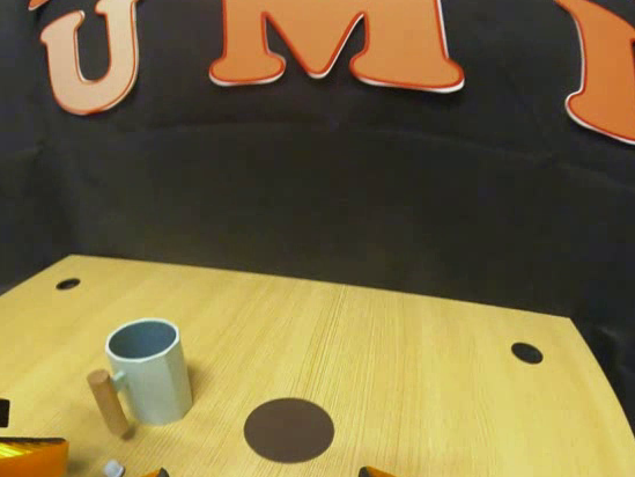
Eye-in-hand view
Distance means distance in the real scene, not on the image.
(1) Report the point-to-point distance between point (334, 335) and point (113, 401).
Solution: ~29.5 cm
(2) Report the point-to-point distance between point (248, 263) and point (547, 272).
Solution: ~51.3 cm
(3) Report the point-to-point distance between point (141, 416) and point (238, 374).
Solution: ~12.4 cm
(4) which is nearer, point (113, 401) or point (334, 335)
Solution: Point (113, 401)
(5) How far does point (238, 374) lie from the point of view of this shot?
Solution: ~37.7 cm
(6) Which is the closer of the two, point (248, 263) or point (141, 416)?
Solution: Point (141, 416)
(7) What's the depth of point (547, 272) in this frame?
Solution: ~51.0 cm
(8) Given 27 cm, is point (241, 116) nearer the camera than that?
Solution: Nope
